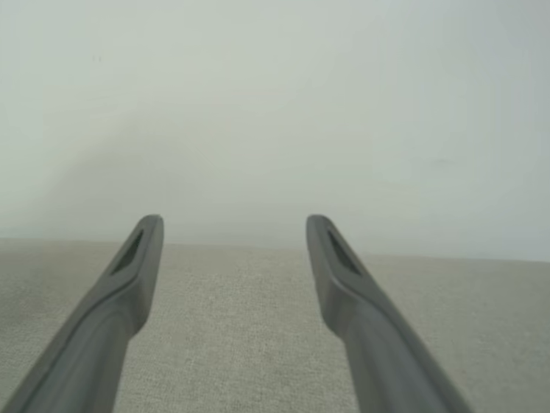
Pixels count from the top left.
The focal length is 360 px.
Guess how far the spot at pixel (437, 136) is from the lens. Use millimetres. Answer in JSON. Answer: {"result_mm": 565}
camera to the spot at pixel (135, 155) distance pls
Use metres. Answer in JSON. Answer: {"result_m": 0.63}
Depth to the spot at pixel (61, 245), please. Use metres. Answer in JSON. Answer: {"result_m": 0.51}
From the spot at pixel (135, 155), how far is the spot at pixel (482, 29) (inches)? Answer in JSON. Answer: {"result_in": 22}
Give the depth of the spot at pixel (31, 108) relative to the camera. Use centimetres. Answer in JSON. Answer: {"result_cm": 61}
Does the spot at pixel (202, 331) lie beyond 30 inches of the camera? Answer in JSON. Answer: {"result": false}
